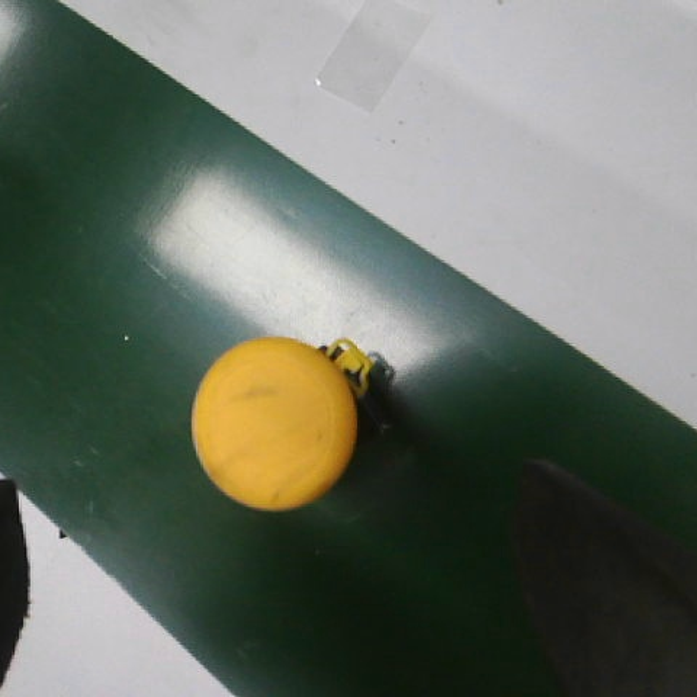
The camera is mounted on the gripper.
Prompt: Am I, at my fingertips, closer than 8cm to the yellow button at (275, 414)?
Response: Yes

